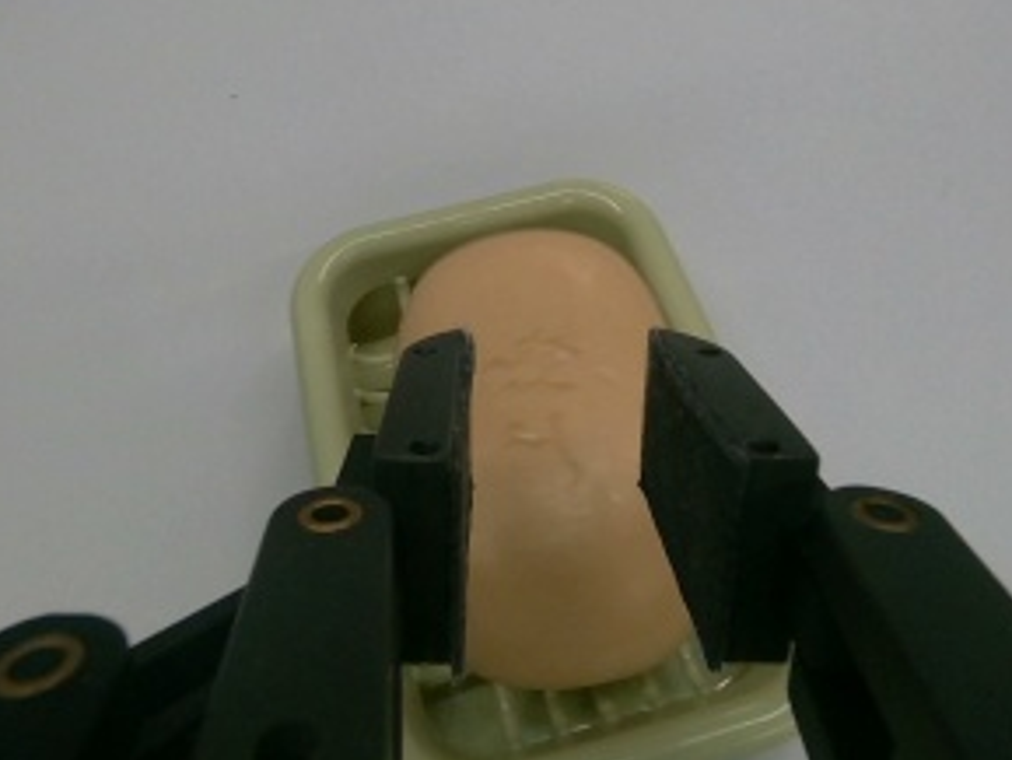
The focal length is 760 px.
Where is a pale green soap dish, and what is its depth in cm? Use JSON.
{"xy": [684, 716], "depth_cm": 13.2}
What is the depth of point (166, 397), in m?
0.194
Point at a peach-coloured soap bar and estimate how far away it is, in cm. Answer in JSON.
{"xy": [576, 611], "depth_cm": 13.1}
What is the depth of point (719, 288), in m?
0.200
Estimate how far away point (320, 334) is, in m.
0.163
